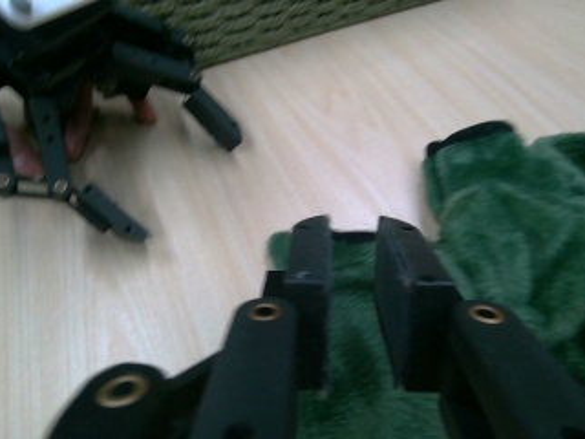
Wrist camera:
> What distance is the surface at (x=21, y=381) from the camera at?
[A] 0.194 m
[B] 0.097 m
[A] 0.194 m
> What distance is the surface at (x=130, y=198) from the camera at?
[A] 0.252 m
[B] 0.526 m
[A] 0.252 m
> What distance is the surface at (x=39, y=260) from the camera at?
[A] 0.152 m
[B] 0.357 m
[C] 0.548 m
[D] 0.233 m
[D] 0.233 m
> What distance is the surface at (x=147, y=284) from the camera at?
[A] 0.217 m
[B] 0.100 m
[A] 0.217 m
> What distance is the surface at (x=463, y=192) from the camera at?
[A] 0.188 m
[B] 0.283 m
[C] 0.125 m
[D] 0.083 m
[A] 0.188 m
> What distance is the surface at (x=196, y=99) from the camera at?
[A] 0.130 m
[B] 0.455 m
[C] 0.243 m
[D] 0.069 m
[C] 0.243 m
